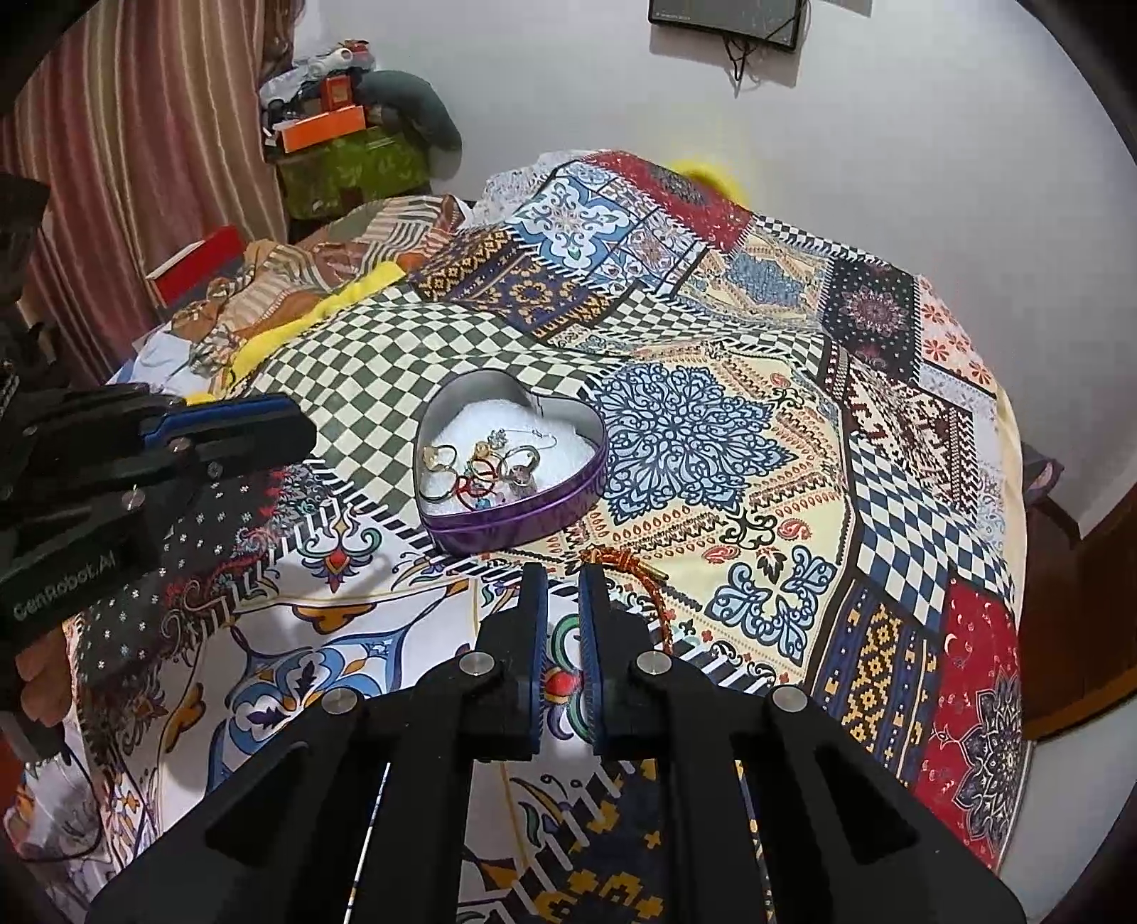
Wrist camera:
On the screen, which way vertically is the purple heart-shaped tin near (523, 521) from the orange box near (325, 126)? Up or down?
down
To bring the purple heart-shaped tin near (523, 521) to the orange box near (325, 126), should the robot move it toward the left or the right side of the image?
left
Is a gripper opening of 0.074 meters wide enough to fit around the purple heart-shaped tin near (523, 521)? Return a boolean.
false
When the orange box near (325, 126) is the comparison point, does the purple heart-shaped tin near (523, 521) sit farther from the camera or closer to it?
closer
